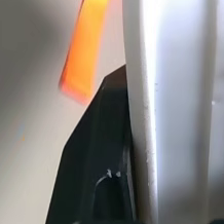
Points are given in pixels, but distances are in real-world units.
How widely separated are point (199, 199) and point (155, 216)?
0.41 inches

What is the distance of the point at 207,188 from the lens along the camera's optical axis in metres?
0.089

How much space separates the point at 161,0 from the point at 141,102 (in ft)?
0.067

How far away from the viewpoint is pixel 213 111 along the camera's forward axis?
0.081m

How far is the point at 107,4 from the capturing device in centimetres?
41.8

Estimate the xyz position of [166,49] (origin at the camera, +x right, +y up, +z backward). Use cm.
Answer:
(1.1, 1.2, -7.7)

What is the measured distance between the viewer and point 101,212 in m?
0.076

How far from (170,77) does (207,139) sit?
15 mm

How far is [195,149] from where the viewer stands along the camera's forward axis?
85 mm

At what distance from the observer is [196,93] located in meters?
0.080

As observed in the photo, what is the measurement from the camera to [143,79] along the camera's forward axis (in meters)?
0.079

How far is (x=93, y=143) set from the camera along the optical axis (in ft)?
0.285

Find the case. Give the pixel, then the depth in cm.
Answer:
(192, 48), 7.6 cm

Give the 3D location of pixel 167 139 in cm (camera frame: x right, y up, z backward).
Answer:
(1.2, -0.5, -8.5)

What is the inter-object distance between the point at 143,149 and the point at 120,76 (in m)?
0.030
